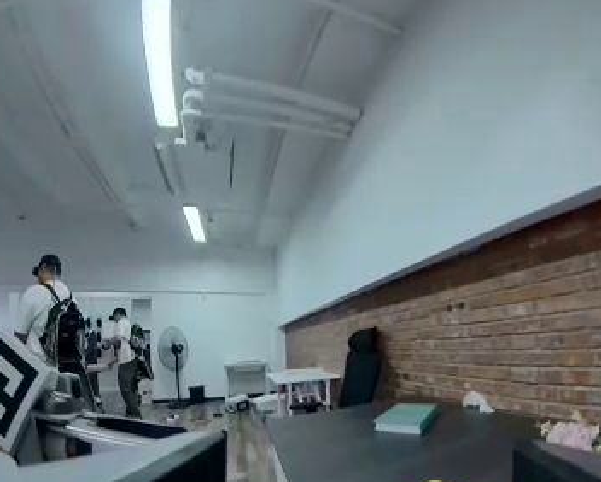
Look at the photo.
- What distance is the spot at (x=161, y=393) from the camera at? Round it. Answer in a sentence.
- The spot at (x=161, y=393) has a depth from the camera of 13 ft.
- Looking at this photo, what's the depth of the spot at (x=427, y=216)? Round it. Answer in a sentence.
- The camera's distance to the spot at (x=427, y=216) comes out to 4 ft.
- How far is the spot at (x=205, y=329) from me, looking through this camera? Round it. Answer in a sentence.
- The image puts the spot at (x=205, y=329) at a depth of 15 ft.
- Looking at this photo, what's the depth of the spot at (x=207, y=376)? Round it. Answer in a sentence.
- As far as I can tell, the spot at (x=207, y=376) is 14 ft from the camera.
